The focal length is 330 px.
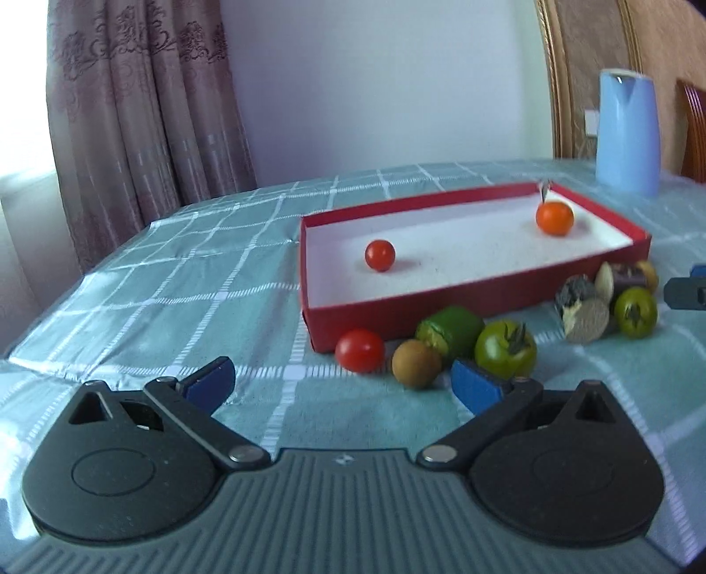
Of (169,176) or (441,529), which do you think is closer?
(441,529)

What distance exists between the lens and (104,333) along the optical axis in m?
0.257

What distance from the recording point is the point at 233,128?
4.053ft

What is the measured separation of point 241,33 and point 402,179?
3.610ft

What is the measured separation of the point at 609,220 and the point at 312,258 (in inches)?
12.57

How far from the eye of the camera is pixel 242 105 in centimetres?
120.8

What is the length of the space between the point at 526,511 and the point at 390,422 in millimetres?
108

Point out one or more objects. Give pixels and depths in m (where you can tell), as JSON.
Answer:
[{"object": "blue electric kettle", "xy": [627, 133]}, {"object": "teal checked tablecloth", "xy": [185, 283], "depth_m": 0.326}]

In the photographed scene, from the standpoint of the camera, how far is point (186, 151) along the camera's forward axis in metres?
0.938

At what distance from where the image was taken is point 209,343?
227 millimetres

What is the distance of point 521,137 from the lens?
3.238ft

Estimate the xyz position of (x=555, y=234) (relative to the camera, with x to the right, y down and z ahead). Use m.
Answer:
(0.220, -0.048, 0.291)

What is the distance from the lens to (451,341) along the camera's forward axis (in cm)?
16.0

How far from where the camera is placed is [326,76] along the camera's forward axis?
107.9cm

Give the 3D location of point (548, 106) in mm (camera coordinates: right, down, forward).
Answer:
(726, -620, 885)

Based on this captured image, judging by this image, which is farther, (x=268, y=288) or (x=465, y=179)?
(x=465, y=179)

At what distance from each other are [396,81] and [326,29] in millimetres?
344

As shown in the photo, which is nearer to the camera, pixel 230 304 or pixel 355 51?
pixel 230 304
